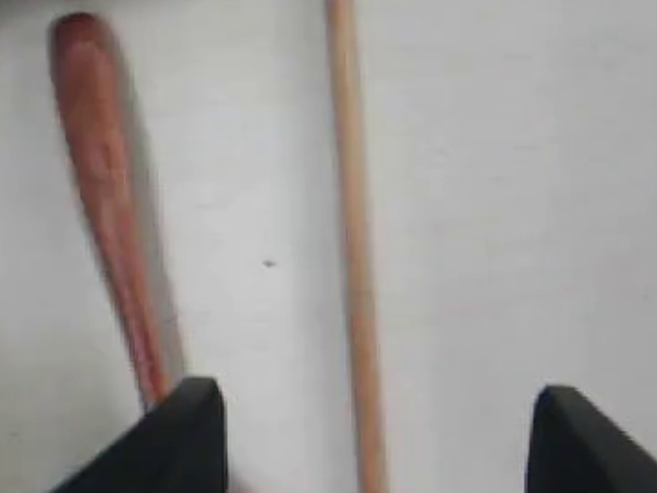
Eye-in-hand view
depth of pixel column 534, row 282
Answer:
It's about 21.6 centimeters away.
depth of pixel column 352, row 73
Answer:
It's about 22.1 centimeters away.
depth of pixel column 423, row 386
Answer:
It's about 22.1 centimeters away.
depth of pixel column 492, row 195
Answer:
It's about 21.6 centimeters away.
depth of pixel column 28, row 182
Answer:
It's about 23.7 centimeters away.
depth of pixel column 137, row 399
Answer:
It's about 23.4 centimeters away.
